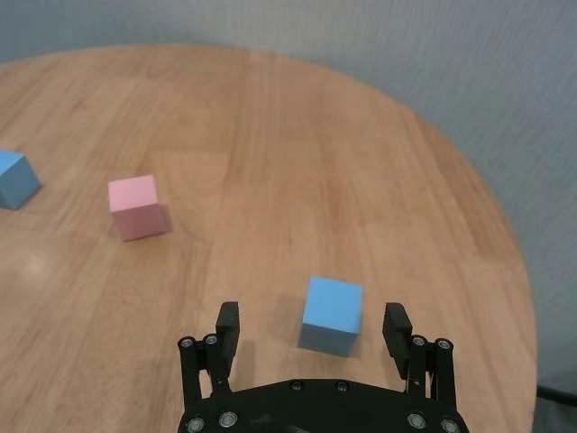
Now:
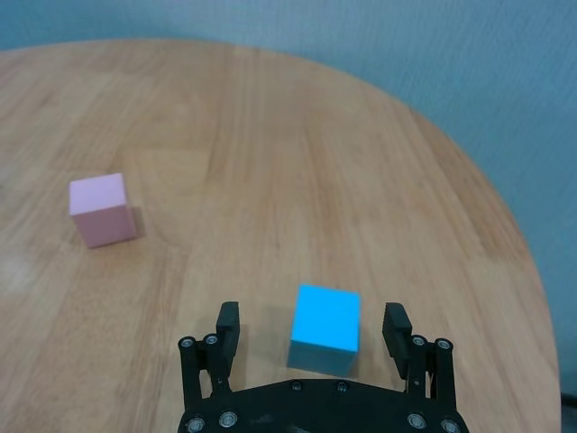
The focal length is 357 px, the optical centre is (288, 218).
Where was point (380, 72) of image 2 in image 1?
[389, 79]
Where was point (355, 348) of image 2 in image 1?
[358, 331]
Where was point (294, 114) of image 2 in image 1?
[306, 119]
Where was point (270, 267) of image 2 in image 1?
[283, 261]
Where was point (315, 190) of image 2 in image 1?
[325, 192]
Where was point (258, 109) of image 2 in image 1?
[273, 114]
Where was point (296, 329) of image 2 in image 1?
[306, 314]
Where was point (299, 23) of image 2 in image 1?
[313, 31]
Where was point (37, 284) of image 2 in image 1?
[81, 271]
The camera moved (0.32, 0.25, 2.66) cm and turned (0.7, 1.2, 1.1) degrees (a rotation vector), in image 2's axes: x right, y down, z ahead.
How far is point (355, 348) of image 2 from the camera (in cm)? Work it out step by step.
In image 1: (358, 331)
Lens distortion: small
Without the rotation = (358, 331) rotated by (-0.7, -1.2, -1.1) degrees = (353, 334)
Disparity in y = 334 - 348 = -14 px
Pixels from centre = 334 - 218 = 116 px
Depth = (focal length * move down - pixels from centre * move ahead) / disparity = (357 * 0.25 - 116 * 2.66) / (-14) = (89.25 - 308.56) / (-14) = -219.31 / (-14) = 15.7 cm
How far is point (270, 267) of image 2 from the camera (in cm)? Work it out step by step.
In image 1: (283, 261)
Lens distortion: small
Without the rotation = (283, 261) rotated by (-0.7, -1.2, -1.1) degrees = (276, 266)
Disparity in x = 276 - 270 = 6 px, too small to triangulate
Estimated depth: about 21.9 cm
